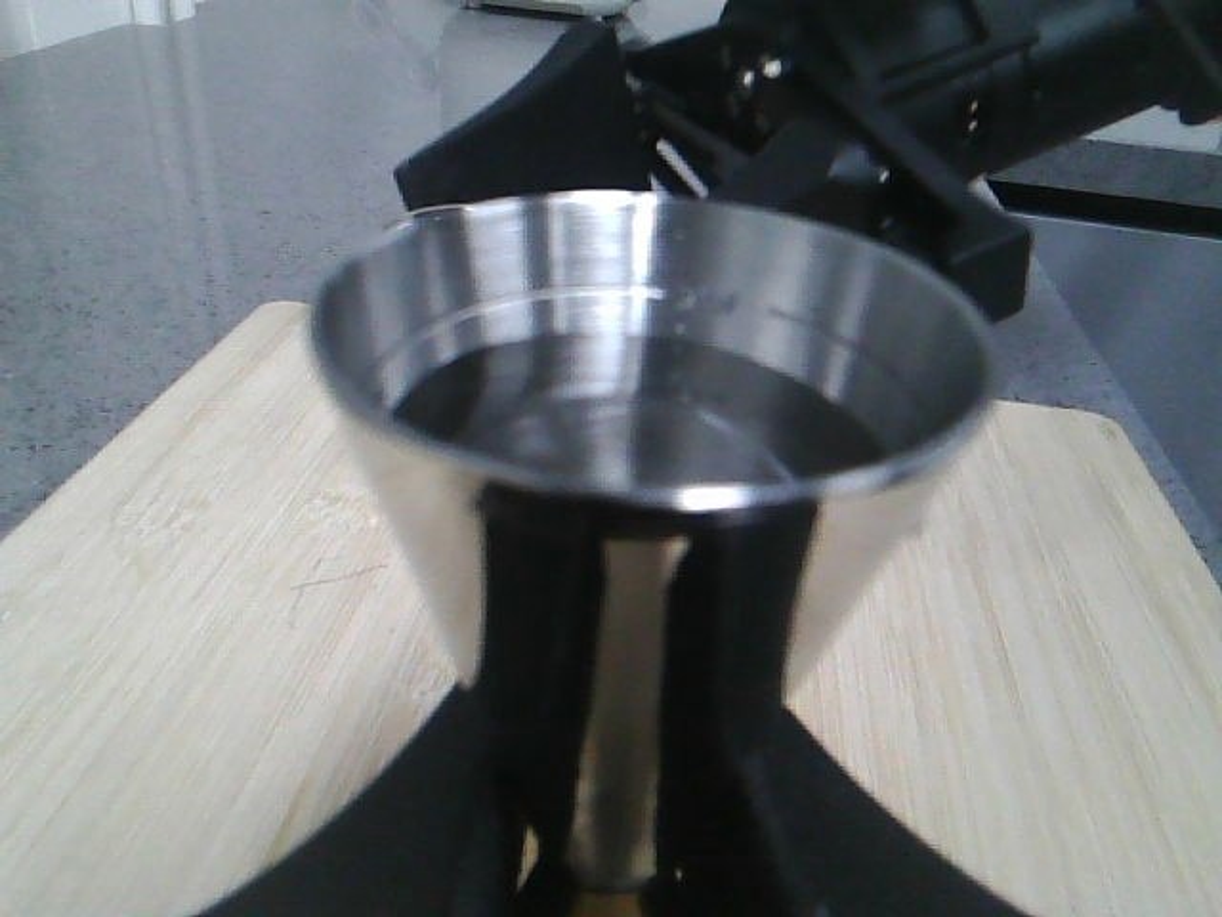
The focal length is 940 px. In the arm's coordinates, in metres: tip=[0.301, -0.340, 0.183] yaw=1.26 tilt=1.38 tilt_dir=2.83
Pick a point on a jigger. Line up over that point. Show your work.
Jigger: at (650, 365)
Where the gripper would land: (609, 688)
Gap right in the picture ~ 0.002 m
Gap up in the picture ~ -0.006 m (measured in the arm's xy plane; from this camera angle, the point appears above the landing spot)
Picture right, in the arm's axes = (cos(yaw), sin(yaw)) = (cos(1.26), sin(1.26)) = (0.306, 0.952)
Picture up, in the arm's axes = (-sin(yaw), cos(yaw)) = (-0.952, 0.306)
Move = gap right * picture right + gap up * picture up = 0.002 * (0.306, 0.952) + (-0.006) * (-0.952, 0.306) = (0.006, 0.000) m
Target = tip + move = (0.301, -0.340) + (0.006, 0.000) = (0.307, -0.340) m
Length of the move = sqrt(0.006**2 + 0.000**2) = 0.006 m
Lined up before the move (within 0.02 m)? 0.006 < 0.02, so yes
